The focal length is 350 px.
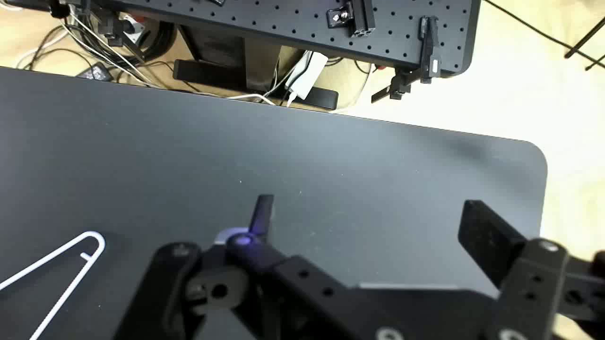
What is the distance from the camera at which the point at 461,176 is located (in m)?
0.611

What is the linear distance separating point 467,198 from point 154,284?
616 mm

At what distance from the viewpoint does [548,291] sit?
0.286 feet

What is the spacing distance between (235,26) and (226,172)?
0.220 m

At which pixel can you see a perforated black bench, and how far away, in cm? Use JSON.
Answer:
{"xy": [292, 21], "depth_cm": 52.4}

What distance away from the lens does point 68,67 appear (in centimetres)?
124.1

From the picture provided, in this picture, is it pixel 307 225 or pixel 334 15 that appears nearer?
pixel 334 15

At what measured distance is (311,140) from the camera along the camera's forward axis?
569mm

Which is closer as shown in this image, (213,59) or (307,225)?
(307,225)

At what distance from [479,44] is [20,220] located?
167.0cm

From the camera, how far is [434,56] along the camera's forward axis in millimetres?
526

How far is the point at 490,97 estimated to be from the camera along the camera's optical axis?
1513 millimetres

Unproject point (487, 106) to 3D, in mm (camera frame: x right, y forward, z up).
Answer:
(797, 1511, 285)

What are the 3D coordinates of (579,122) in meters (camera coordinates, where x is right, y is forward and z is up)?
(1.244, 1.569, 0.225)

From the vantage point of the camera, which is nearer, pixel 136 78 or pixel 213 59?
pixel 213 59

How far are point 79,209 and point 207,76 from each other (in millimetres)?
839

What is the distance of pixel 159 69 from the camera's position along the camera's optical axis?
1273 mm

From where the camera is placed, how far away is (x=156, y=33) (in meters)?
1.194
